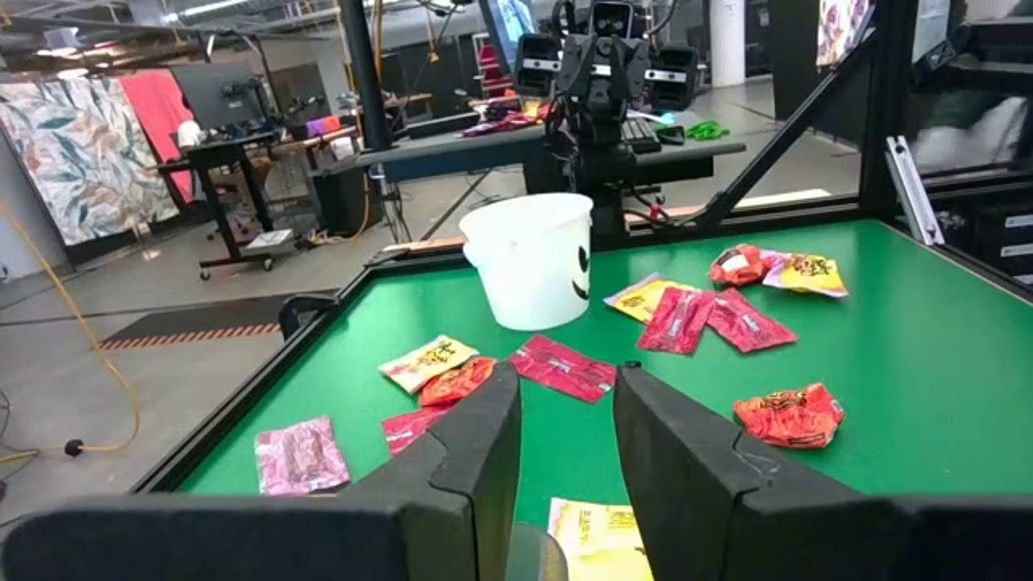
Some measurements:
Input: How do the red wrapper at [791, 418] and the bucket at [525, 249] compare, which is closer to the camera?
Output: the red wrapper
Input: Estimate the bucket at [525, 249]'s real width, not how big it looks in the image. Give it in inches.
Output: approximately 4.8 in
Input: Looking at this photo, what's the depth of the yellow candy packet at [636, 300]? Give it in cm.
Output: approximately 57.4 cm
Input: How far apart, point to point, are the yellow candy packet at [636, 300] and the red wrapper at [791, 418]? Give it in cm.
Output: approximately 24.6 cm
